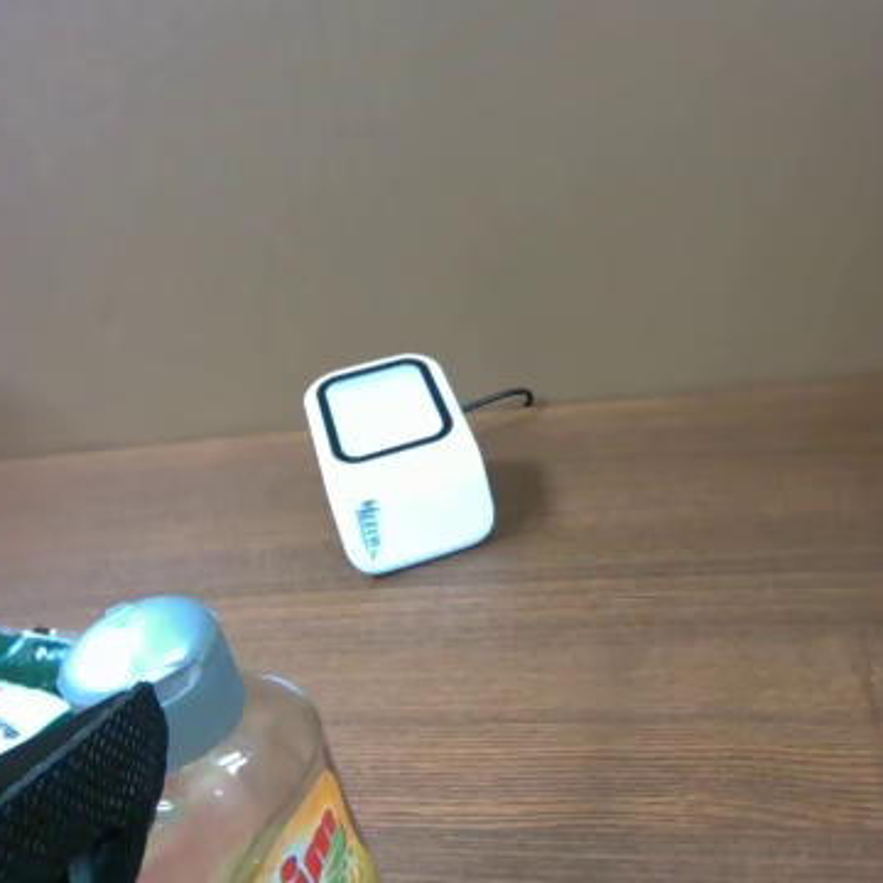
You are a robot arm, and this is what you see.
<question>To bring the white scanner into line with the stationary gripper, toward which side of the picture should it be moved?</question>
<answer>Right</answer>
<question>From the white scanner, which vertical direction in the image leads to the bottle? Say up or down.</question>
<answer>Down</answer>
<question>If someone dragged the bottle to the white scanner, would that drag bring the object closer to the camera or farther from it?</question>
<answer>Farther</answer>
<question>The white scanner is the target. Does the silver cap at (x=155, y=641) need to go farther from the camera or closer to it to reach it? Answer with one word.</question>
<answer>Farther</answer>
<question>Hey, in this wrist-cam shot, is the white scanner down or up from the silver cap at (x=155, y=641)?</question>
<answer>Up</answer>
